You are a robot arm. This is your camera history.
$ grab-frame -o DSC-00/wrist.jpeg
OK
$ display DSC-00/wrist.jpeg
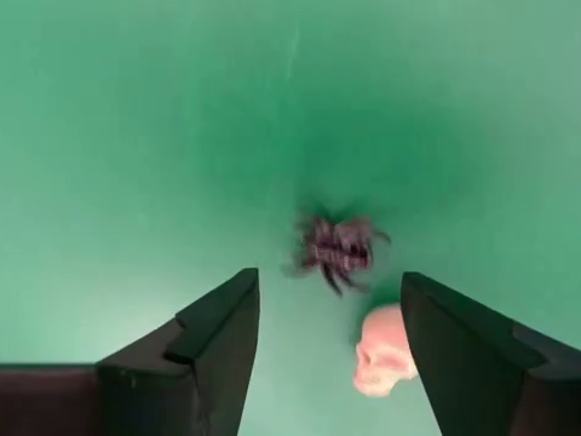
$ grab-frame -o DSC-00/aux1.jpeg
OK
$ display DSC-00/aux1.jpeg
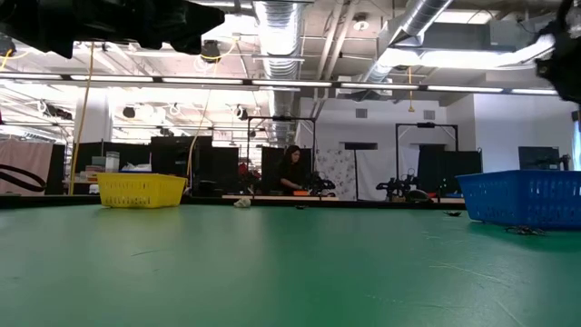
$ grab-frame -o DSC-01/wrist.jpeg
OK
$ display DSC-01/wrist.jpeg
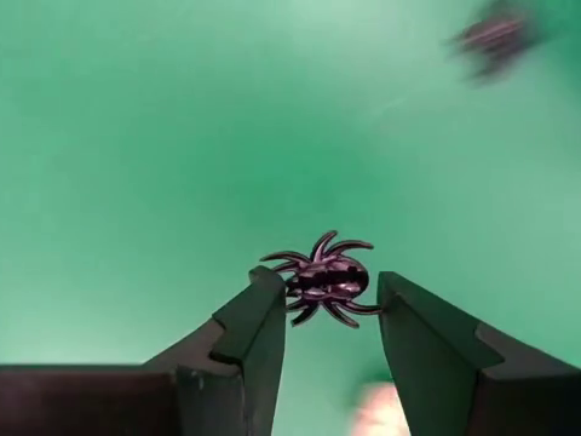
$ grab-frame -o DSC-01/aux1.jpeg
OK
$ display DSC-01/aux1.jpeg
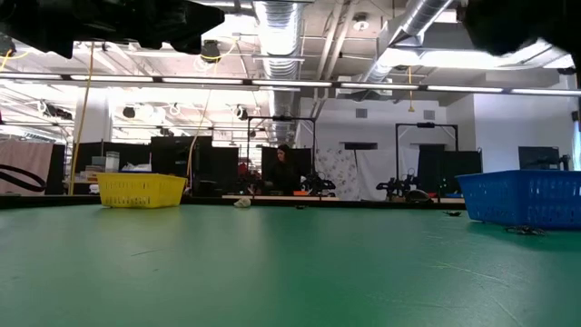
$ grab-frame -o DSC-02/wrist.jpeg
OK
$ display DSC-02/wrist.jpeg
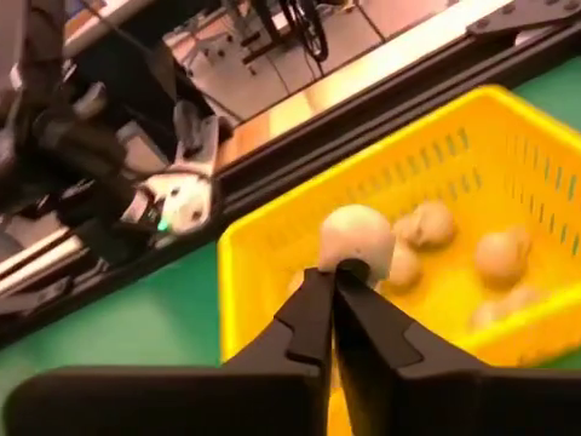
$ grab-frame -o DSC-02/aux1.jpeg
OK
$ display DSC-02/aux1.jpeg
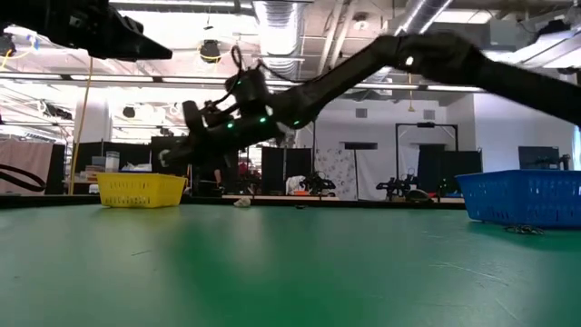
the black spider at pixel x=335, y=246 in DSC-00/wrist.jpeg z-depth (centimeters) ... 12
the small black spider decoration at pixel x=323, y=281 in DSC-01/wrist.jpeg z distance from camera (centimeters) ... 10
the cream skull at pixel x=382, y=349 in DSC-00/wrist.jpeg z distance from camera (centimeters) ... 12
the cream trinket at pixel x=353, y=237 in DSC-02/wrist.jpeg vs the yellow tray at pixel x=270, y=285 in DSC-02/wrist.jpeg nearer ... cream trinket
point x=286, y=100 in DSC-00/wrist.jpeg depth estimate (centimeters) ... 11
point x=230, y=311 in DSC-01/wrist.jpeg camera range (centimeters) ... 8
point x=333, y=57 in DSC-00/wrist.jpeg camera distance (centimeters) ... 10
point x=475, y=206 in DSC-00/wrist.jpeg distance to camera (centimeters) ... 11
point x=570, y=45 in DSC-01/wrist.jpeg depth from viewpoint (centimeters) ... 14
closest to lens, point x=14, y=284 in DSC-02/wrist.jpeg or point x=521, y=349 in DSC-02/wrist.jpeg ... point x=521, y=349 in DSC-02/wrist.jpeg
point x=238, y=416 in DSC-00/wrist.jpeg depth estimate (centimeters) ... 8
